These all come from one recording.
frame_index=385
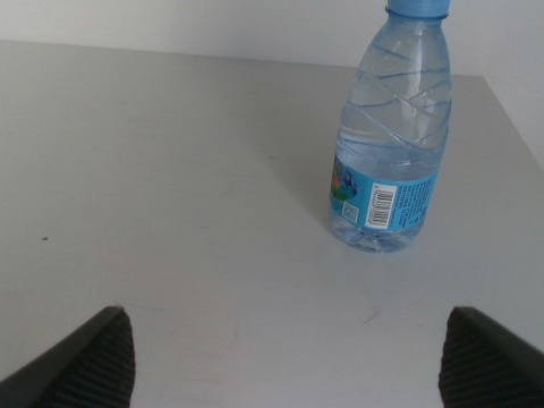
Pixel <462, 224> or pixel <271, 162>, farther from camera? Pixel <271, 162>
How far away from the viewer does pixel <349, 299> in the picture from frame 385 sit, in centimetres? About 30.9cm
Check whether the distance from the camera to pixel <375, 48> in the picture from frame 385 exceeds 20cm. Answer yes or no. Yes
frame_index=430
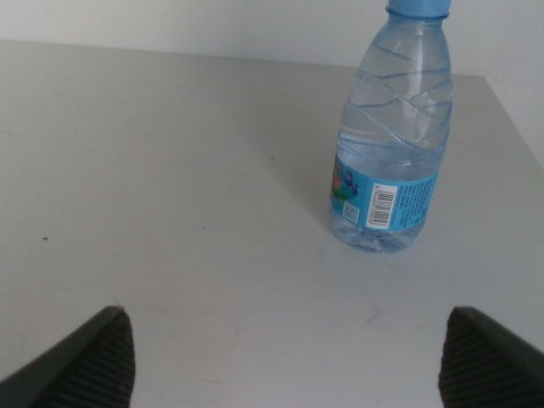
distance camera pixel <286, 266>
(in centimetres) About 32.9cm
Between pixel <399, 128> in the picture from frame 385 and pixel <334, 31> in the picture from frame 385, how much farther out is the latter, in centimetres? About 31.8cm
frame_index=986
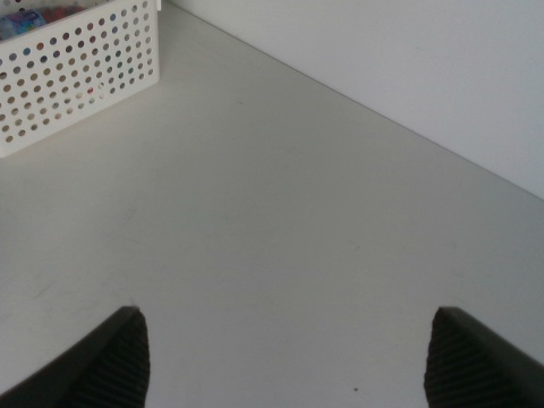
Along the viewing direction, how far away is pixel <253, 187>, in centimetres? About 59.7cm
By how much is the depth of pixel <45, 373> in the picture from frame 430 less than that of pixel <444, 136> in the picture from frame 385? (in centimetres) 21.7cm
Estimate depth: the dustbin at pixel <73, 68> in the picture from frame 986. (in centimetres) About 57.7cm
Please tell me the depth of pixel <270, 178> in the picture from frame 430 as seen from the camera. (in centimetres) About 41.4cm
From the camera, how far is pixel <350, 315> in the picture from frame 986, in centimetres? About 49.3cm
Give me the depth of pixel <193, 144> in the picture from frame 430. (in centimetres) About 45.2cm
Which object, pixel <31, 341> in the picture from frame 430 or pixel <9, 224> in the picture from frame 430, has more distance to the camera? Pixel <9, 224> in the picture from frame 430
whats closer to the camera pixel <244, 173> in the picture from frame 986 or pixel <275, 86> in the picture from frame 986 Pixel <244, 173> in the picture from frame 986
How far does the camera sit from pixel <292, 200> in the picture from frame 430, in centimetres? About 39.1cm
